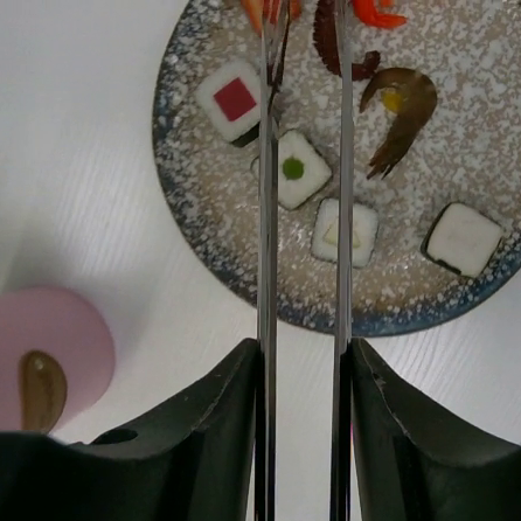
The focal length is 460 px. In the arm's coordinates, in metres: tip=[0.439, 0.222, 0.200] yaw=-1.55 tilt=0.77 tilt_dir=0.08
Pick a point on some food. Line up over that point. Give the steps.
Food: pixel (462, 240)
Going straight down, the gripper lands at: (321, 287)
Gap right in the picture ≈ 0.090 m
Gap up in the picture ≈ 0.033 m
Picture right, in the arm's axes = (cos(yaw), sin(yaw)) = (cos(-1.55), sin(-1.55)) = (0.021, -1.000)
Picture up, in the arm's axes = (-sin(yaw), cos(yaw)) = (1.000, 0.021)
Move = gap right × picture right + gap up × picture up = 0.090 × (0.021, -1.000) + 0.033 × (1.000, 0.021) = (0.035, -0.089) m
Goal = tip + move = (0.439, 0.222) + (0.035, -0.089) = (0.474, 0.133) m
Length of the move = √(0.035² + (-0.089)²) = 0.096 m
Lined up already (within 0.02 m)? 0.096 ≥ 0.02, so no
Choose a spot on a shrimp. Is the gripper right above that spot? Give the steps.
Shrimp: pixel (417, 92)
Going straight down, the gripper lands at: (321, 287)
Gap right in the picture ≈ 0.062 m
Gap up in the picture ≈ 0.128 m
Picture right, in the arm's axes = (cos(yaw), sin(yaw)) = (cos(-1.55), sin(-1.55)) = (0.021, -1.000)
Picture up, in the arm's axes = (-sin(yaw), cos(yaw)) = (1.000, 0.021)
Move = gap right × picture right + gap up × picture up = 0.062 × (0.021, -1.000) + 0.128 × (1.000, 0.021) = (0.129, -0.059) m
Goal = tip + move = (0.439, 0.222) + (0.129, -0.059) = (0.568, 0.163) m
Length of the move = √(0.129² + (-0.059)²) = 0.142 m
Lined up (within 0.02 m)? 0.142 ≥ 0.02, so no
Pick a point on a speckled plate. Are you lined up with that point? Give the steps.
Speckled plate: pixel (495, 151)
Going straight down, the gripper lands at: (321, 287)
Gap right in the picture ≈ 0.116 m
Gap up in the picture ≈ 0.092 m
Picture right, in the arm's axes = (cos(yaw), sin(yaw)) = (cos(-1.55), sin(-1.55)) = (0.021, -1.000)
Picture up, in the arm's axes = (-sin(yaw), cos(yaw)) = (1.000, 0.021)
Move = gap right × picture right + gap up × picture up = 0.116 × (0.021, -1.000) + 0.092 × (1.000, 0.021) = (0.094, -0.114) m
Goal = tip + move = (0.439, 0.222) + (0.094, -0.114) = (0.533, 0.108) m
Length of the move = √(0.094² + (-0.114)²) = 0.148 m
Lined up (within 0.02 m)? 0.148 ≥ 0.02, so no
